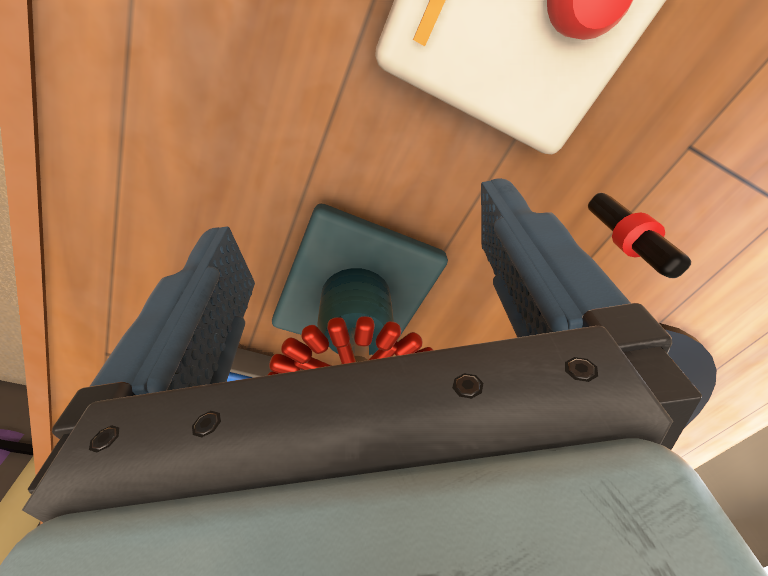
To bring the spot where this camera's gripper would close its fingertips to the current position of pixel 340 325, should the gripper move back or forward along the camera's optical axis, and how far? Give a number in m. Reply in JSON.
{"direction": "forward", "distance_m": 0.055}

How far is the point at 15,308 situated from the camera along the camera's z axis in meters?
1.23

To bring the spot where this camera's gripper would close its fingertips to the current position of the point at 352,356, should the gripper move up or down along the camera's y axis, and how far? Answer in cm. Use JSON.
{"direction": "down", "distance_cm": 6.0}

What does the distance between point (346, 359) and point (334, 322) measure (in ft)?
0.09

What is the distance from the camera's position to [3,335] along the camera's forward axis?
1.29 metres

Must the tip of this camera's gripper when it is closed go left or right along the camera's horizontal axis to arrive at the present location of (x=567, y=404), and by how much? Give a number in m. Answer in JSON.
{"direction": "right", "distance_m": 0.036}

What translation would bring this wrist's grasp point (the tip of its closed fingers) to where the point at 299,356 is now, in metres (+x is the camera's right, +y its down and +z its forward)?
(-0.038, 0.059, 0.065)

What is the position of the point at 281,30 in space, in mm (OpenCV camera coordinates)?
(-59, -148, 223)

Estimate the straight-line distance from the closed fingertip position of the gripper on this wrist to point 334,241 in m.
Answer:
0.13

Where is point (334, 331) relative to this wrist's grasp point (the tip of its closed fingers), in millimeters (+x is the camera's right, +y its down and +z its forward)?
(-17, 44, 55)

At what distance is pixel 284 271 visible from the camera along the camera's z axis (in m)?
0.32

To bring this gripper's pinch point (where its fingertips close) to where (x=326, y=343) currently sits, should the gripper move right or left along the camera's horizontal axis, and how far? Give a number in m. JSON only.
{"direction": "left", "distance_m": 0.023}

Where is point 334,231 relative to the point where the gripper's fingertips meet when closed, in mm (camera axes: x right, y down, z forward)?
(-26, -20, 124)

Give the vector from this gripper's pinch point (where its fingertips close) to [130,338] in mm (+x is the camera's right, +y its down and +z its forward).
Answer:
(-56, 34, -52)

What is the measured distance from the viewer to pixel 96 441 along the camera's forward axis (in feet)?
0.21

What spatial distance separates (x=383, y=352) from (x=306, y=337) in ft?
0.15

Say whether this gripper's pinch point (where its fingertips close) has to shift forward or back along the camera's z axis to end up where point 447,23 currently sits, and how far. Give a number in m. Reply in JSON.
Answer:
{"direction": "forward", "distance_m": 0.049}

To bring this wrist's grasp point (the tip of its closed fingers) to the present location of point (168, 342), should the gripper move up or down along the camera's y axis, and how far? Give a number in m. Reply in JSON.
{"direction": "down", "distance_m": 0.034}

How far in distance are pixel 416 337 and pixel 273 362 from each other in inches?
3.26

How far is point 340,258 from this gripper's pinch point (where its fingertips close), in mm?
140
